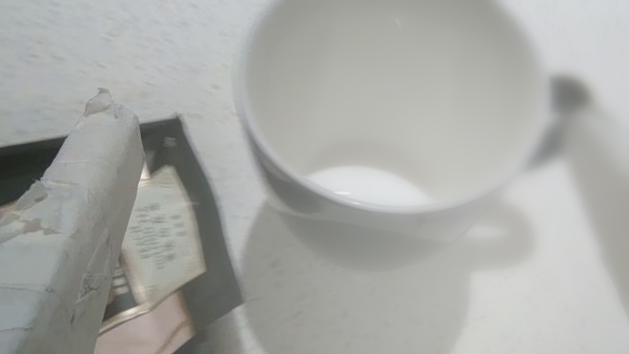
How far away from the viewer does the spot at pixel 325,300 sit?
around 0.22 m
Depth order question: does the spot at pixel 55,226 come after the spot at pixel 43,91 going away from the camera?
nope
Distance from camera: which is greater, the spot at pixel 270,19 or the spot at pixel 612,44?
the spot at pixel 612,44
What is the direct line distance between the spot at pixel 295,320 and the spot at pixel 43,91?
around 0.16 m
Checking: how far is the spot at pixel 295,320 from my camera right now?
around 0.22 m
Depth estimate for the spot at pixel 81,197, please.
around 0.09 m
